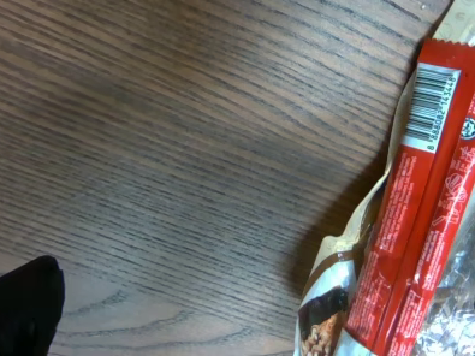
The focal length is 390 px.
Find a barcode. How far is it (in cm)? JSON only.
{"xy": [435, 78], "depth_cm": 14.9}
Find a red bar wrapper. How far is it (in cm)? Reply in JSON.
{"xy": [464, 73], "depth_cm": 14.4}
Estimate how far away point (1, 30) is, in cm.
14.7
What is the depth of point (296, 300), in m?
0.185
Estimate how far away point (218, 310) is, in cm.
18.4
